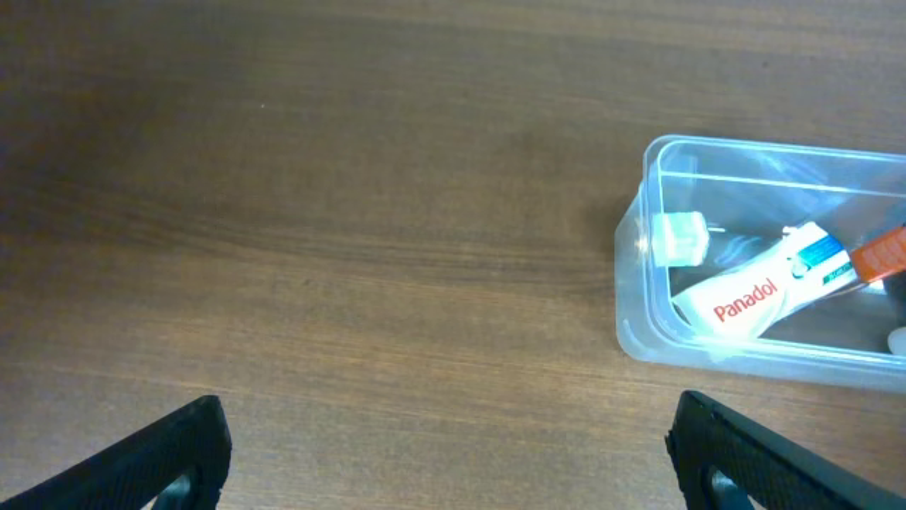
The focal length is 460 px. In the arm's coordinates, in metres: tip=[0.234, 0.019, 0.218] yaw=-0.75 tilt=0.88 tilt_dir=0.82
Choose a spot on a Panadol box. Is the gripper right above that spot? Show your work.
Panadol box: at (750, 292)
Going straight down, the gripper lands at: (450, 449)
Gap right in the picture ~ 0.204 m
Gap up in the picture ~ 0.099 m
Picture right, in the arm's axes = (cos(yaw), sin(yaw)) = (cos(-0.75), sin(-0.75)) = (0.732, -0.682)
Picture up, in the arm's axes = (-sin(yaw), cos(yaw)) = (0.682, 0.732)
Move = gap right * picture right + gap up * picture up = 0.204 * (0.732, -0.682) + 0.099 * (0.682, 0.732) = (0.217, -0.067) m
New position = tip + move = (0.234, 0.019) + (0.217, -0.067) = (0.451, -0.048) m
Length of the move = sqrt(0.217**2 + (-0.067)**2) = 0.227 m
Lined up (within 0.02 m)? 0.227 >= 0.02, so no
